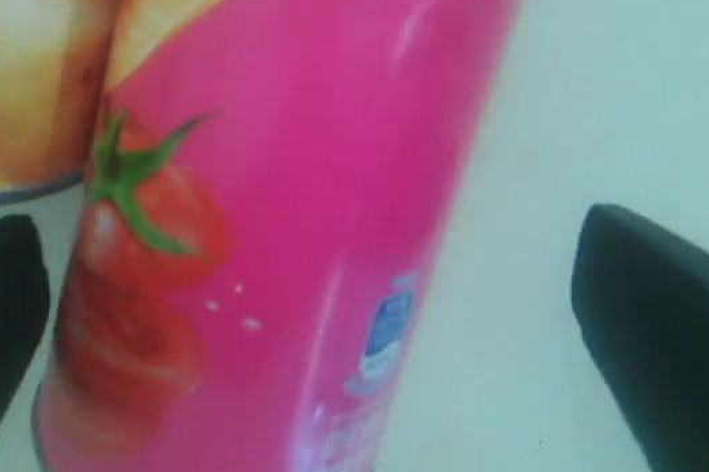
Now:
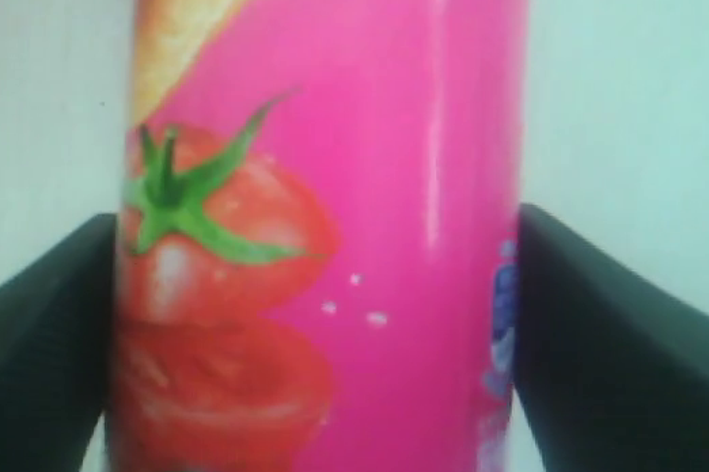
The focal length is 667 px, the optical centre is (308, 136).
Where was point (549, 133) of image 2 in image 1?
out of view
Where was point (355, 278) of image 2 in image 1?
moved
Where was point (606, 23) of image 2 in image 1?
out of view
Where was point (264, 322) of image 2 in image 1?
moved
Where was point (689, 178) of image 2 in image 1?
out of view
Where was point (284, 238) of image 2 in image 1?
moved
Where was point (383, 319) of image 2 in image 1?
moved
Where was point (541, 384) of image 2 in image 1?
moved
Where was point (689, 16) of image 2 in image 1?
out of view
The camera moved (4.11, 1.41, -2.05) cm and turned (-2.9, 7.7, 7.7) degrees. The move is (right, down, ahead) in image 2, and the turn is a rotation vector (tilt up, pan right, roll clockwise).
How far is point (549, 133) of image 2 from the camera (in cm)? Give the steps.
Match in image 1: out of view, so can't triangulate
Depth by eye ≈ 20.0 cm
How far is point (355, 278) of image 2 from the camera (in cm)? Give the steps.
Match in image 1: it moved, so can't triangulate
Depth by eye ≈ 8.8 cm
